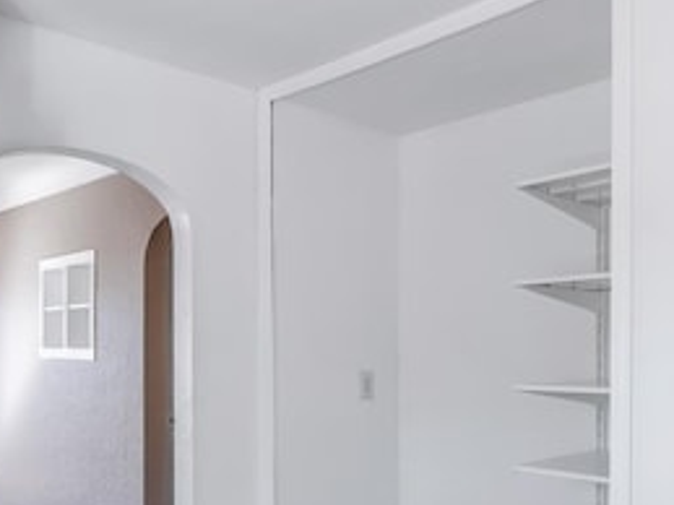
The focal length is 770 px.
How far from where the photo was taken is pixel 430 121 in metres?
3.81

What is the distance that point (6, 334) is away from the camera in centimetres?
584

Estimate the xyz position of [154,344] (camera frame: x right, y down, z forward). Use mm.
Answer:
(-1041, 542, 4361)

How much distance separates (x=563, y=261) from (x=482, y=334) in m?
0.51

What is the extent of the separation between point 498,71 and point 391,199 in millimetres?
1010

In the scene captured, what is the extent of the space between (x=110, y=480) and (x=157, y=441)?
1.53 ft

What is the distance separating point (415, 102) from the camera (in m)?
3.55

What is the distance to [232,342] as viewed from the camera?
3305mm

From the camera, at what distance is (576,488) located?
3173 mm

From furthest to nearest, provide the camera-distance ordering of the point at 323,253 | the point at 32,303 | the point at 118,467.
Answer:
1. the point at 32,303
2. the point at 118,467
3. the point at 323,253

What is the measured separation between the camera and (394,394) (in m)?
3.89

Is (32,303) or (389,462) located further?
(32,303)

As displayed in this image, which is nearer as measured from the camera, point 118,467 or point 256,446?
point 256,446

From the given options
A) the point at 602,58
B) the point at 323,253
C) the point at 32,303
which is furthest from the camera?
the point at 32,303

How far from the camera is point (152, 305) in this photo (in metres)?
4.39

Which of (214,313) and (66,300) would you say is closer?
(214,313)

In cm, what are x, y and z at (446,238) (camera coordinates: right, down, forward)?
(53, -5, 382)

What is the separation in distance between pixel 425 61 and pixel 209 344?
142 centimetres

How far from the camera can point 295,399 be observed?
3410mm

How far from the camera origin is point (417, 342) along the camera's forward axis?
3.86 metres

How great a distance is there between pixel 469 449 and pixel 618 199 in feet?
5.79

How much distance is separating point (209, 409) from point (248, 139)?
120cm

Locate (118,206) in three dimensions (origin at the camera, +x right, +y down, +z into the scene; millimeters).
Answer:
(-1302, -247, 4671)
